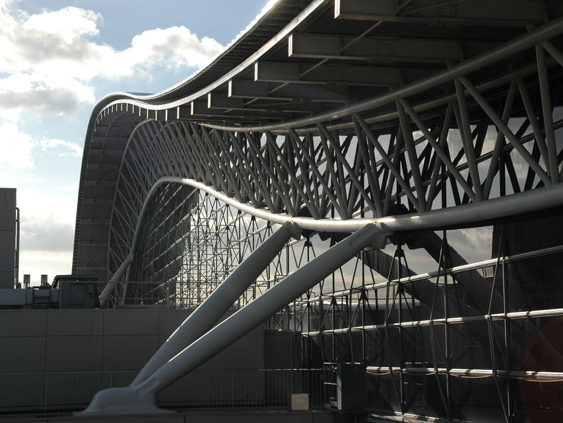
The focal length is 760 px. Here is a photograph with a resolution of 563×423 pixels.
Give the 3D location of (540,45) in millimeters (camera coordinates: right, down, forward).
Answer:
(4821, -3093, 14105)

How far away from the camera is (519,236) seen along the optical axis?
665 inches

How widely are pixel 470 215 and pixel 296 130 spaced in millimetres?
10412

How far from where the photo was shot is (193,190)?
1924 inches

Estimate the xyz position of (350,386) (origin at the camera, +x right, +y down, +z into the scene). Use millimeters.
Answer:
(1882, 4741, 20561)

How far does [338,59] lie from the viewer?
16749 millimetres

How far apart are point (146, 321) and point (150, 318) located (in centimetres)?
19

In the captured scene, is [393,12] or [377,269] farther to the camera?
[377,269]

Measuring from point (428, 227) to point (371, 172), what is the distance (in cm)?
271

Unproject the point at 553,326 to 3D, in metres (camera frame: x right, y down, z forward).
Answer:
(5.56, 2.34, 15.49)

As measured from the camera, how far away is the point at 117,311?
27.9 m

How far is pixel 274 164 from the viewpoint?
2800 cm

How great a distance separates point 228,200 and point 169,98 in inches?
239

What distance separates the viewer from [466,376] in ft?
59.8

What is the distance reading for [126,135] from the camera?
5695 cm

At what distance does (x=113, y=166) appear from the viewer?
208 ft

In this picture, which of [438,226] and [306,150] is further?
[306,150]

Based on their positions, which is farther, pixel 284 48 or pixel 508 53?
pixel 284 48

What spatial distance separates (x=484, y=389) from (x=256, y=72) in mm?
9375

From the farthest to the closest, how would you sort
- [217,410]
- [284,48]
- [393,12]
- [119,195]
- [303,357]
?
[119,195] > [303,357] > [217,410] > [284,48] > [393,12]

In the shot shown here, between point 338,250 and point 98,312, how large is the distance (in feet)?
36.1

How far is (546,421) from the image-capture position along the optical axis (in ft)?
50.8

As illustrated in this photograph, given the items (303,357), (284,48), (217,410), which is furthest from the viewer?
(303,357)
